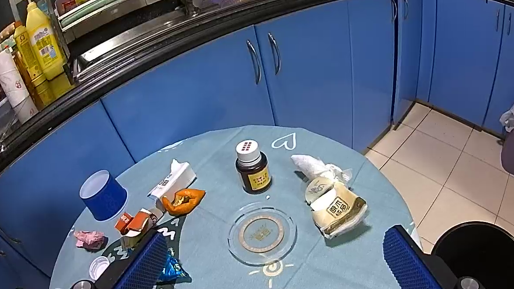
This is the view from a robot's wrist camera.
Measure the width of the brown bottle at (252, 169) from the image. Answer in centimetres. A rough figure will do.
Looks like 4 cm.
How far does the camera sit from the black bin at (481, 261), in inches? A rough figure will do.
About 17 in.
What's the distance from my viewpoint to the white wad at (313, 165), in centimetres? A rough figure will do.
The camera is 35 cm from the white wad at (313, 165).
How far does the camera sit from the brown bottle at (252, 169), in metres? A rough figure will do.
The brown bottle at (252, 169) sits about 0.36 m away.
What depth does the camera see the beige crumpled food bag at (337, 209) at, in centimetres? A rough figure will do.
Around 31 cm.
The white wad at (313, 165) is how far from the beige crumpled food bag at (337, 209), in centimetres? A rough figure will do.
7 cm or so.
